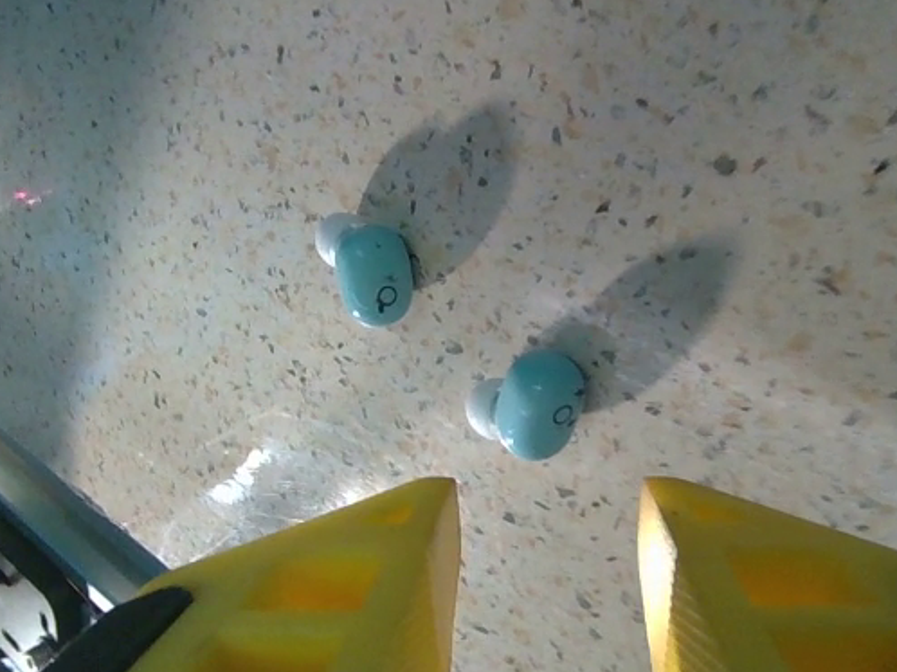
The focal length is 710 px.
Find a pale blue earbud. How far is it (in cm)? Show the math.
Pixel: (528, 411)
Edges: (503, 445), (557, 354)
Apparent size = √((557 − 503)² + (445 − 354)²) = 106 px
Actual size ≈ 2.0 cm
Distance from the camera = focal length × actual size / apparent size = 710 × 2.0 / 106 = 13.4 cm
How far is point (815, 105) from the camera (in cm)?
10.3
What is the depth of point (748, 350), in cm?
11.7
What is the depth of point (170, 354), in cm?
21.3
